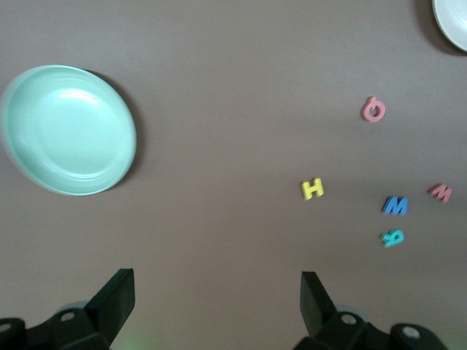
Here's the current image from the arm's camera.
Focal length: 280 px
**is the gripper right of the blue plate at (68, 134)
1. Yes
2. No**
1

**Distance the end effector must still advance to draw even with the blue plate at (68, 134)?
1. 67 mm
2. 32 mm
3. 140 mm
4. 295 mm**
4

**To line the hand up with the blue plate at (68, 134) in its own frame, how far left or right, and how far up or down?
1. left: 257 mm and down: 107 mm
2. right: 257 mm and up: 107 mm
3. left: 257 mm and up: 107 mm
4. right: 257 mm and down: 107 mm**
3

